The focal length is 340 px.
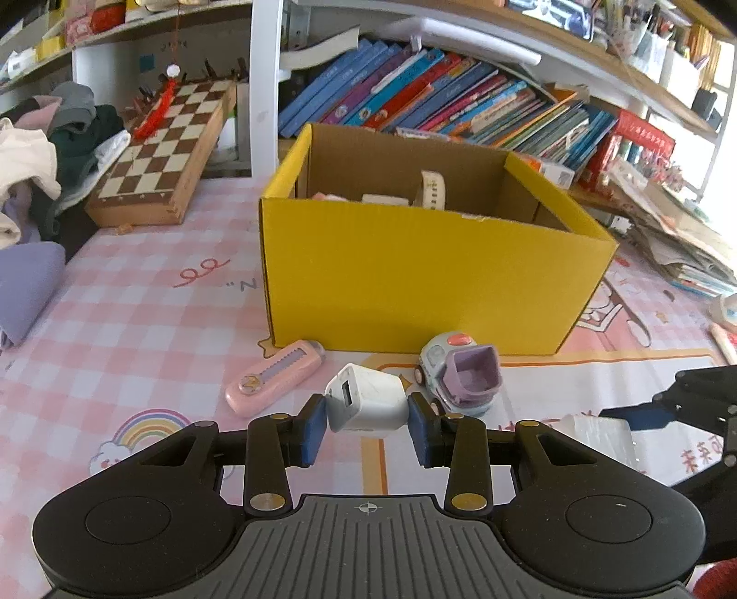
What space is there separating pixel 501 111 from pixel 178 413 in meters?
0.64

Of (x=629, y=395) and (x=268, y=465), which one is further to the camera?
(x=629, y=395)

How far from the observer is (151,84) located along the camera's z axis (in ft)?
1.81

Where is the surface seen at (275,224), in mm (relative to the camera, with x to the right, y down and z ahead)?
(-52, -51, 178)

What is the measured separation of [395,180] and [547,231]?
0.735 feet

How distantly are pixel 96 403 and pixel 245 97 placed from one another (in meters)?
0.50

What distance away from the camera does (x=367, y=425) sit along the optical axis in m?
0.13

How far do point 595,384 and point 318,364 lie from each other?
0.778 ft

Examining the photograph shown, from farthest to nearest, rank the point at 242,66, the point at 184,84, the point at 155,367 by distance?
the point at 242,66, the point at 184,84, the point at 155,367

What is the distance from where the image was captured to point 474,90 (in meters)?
0.47

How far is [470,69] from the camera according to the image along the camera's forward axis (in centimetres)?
44.6

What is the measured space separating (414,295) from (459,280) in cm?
3.0

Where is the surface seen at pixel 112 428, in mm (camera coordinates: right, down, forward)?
(-175, 75, 176)

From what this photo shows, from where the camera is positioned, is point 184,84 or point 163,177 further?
point 184,84

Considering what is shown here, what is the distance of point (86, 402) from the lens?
0.603ft

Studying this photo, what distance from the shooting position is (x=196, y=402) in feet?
0.67

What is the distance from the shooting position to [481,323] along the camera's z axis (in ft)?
0.78

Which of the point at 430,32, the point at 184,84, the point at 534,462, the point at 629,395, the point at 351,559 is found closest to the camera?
the point at 351,559

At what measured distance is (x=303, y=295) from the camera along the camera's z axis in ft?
0.70

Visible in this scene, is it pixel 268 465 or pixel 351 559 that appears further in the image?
pixel 268 465

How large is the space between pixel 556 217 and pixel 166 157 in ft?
1.48

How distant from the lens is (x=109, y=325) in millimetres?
240

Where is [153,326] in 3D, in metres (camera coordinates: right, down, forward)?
(-0.181, 0.007, 0.247)
